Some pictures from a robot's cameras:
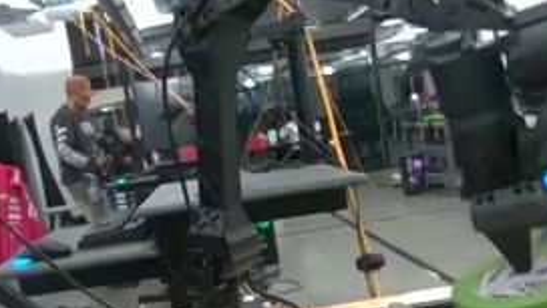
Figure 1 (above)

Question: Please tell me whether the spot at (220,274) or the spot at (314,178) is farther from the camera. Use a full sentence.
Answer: Out of the spot at (220,274) and the spot at (314,178), the one further from the camera is the spot at (314,178).

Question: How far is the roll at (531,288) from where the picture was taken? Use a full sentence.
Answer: In camera coordinates, the roll at (531,288) has a depth of 0.57 metres.

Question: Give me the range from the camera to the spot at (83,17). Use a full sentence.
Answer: From where the picture was taken, the spot at (83,17) is about 5.03 metres away.

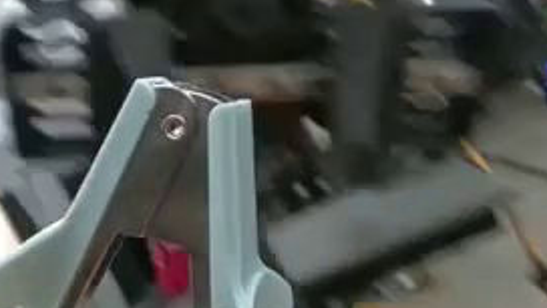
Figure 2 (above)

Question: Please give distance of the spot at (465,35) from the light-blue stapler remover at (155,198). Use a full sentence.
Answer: Between the spot at (465,35) and the light-blue stapler remover at (155,198), the distance is 0.18 metres.

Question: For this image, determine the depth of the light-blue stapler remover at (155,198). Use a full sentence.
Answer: The camera is separated from the light-blue stapler remover at (155,198) by 0.12 metres.

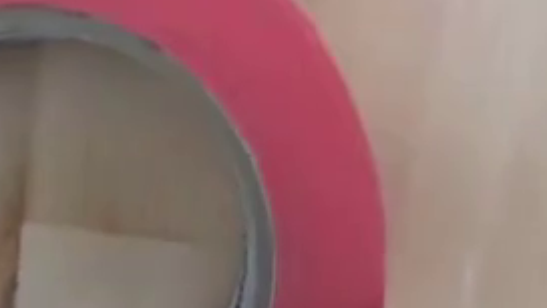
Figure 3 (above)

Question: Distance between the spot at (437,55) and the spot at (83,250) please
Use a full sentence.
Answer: The actual distance between the spot at (437,55) and the spot at (83,250) is close to 0.08 metres.

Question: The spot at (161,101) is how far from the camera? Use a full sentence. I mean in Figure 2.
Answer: By my estimate, the spot at (161,101) is 0.12 metres from the camera.

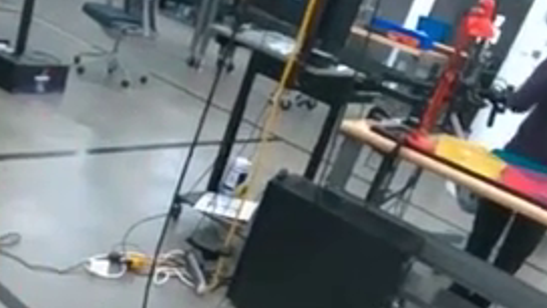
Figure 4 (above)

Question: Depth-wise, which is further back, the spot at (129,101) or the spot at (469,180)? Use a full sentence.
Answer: Of the spot at (129,101) and the spot at (469,180), the camera is farther from the spot at (129,101).

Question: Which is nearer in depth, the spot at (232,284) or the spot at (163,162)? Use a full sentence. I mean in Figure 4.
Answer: Comparing the spot at (232,284) and the spot at (163,162), the smaller distance from the camera belongs to the spot at (232,284).

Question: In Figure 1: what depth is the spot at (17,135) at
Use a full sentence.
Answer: From where the picture was taken, the spot at (17,135) is about 4.70 metres away.

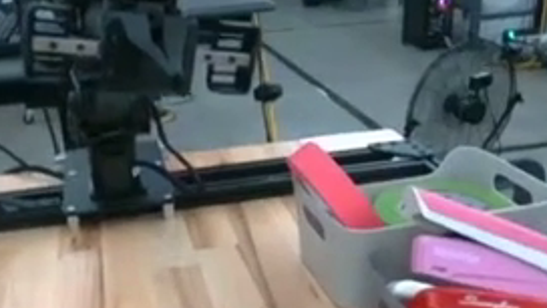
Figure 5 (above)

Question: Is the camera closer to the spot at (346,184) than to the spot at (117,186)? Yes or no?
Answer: Yes.

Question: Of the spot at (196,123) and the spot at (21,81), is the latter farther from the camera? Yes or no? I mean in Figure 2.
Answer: Yes.

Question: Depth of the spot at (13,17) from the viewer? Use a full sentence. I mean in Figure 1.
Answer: Seen from the camera, the spot at (13,17) lies at a depth of 4.98 metres.

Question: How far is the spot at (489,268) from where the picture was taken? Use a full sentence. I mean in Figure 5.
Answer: The camera is separated from the spot at (489,268) by 0.48 metres.

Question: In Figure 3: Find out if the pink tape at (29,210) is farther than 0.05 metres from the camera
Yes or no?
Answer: Yes.

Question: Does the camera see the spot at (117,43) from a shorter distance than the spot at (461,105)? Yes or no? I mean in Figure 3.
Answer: Yes.

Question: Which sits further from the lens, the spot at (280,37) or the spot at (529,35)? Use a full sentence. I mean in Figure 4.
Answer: Of the spot at (529,35) and the spot at (280,37), the more remote from the camera is the spot at (529,35).

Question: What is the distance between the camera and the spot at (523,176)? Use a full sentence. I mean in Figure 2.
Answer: The camera sees the spot at (523,176) at a depth of 4.96 metres.

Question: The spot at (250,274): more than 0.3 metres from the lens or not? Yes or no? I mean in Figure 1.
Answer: Yes.

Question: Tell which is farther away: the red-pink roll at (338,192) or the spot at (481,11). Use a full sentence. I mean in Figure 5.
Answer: In terms of distance to the camera, between the red-pink roll at (338,192) and the spot at (481,11) the larger belongs to the spot at (481,11).

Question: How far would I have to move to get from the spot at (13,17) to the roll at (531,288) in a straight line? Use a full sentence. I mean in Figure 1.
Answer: Between the spot at (13,17) and the roll at (531,288), the distance is 5.08 metres.

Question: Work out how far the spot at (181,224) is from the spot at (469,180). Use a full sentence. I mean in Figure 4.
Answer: In the real scene, the spot at (181,224) and the spot at (469,180) are separated by 1.43 metres, point to point.

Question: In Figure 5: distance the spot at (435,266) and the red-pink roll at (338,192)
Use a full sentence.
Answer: The real-world distance between the spot at (435,266) and the red-pink roll at (338,192) is approximately 0.09 metres.

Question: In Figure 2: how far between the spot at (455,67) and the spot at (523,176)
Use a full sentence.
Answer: The estimated distance from the spot at (523,176) to the spot at (455,67) is 4.99 metres.

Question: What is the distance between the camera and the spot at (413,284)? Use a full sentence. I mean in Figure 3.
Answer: The depth of the spot at (413,284) is 0.13 metres.

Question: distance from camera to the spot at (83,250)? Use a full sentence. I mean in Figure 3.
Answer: Relative to the camera, the spot at (83,250) sits at a depth of 0.12 metres.

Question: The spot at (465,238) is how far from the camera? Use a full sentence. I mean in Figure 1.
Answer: The z-distance from the camera to the spot at (465,238) is 4.74 metres.

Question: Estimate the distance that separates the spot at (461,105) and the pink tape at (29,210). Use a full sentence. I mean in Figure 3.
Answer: The direct distance between the spot at (461,105) and the pink tape at (29,210) works out to 0.08 metres.

